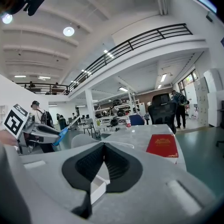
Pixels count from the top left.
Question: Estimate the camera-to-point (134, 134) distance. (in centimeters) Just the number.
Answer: 71

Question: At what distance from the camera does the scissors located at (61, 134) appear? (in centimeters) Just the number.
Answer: 18

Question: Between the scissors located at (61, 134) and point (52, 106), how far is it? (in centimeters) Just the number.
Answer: 616

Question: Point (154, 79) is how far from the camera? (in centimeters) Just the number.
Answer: 375

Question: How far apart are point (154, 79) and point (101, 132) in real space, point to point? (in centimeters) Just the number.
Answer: 458

